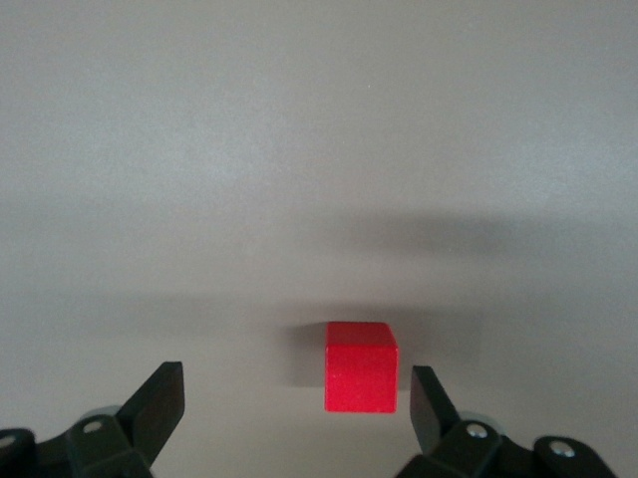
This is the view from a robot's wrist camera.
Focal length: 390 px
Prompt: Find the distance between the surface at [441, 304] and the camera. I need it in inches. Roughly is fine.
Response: 12 inches

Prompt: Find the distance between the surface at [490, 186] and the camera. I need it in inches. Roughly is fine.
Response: 11 inches

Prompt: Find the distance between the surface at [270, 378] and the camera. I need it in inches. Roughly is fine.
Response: 12 inches

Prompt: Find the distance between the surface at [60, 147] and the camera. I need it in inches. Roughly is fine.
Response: 12 inches

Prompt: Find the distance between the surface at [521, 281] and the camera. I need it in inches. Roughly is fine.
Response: 12 inches

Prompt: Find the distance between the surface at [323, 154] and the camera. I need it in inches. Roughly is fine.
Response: 11 inches

